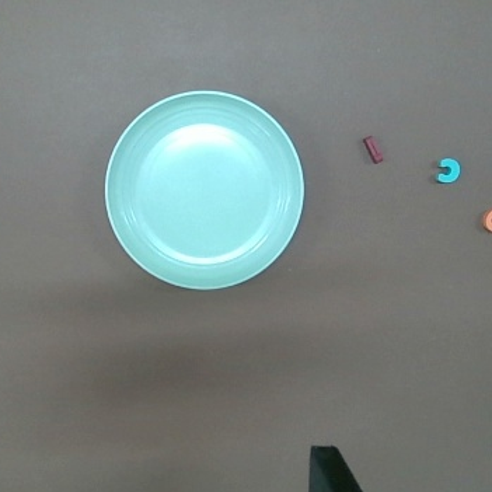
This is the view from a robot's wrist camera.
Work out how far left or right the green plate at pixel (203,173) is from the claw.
right by 0.029 m

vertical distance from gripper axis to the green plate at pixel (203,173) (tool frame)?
up by 0.109 m

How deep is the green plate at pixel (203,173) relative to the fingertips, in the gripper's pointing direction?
0.401 m

